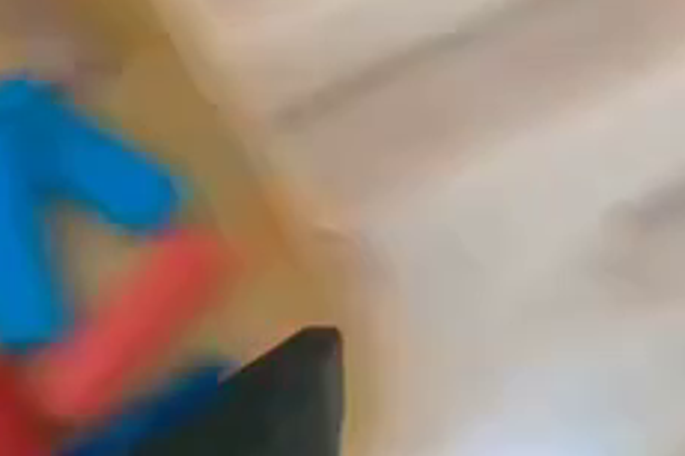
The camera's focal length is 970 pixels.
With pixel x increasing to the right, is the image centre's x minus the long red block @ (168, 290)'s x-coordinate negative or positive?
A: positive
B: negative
A

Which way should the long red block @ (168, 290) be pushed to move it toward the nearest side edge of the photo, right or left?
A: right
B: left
B

